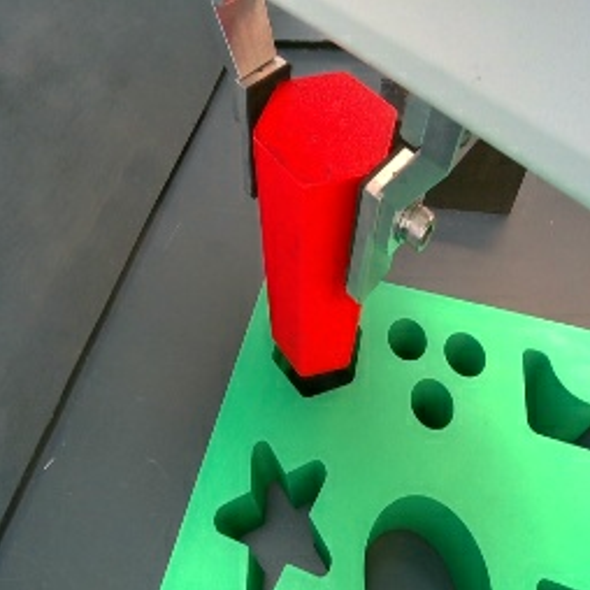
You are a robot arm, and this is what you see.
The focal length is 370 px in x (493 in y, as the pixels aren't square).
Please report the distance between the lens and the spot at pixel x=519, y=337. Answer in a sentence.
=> The distance from the camera to the spot at pixel x=519, y=337 is 0.207 m.
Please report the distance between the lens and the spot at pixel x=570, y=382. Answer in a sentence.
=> The distance from the camera to the spot at pixel x=570, y=382 is 0.193 m.
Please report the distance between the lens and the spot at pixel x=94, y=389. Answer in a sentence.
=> The distance from the camera to the spot at pixel x=94, y=389 is 0.269 m.
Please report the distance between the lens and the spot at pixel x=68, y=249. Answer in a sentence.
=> The distance from the camera to the spot at pixel x=68, y=249 is 0.287 m.
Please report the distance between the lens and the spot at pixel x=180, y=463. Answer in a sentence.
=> The distance from the camera to the spot at pixel x=180, y=463 is 0.238 m.
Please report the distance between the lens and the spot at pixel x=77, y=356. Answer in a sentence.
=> The distance from the camera to the spot at pixel x=77, y=356 is 0.274 m.
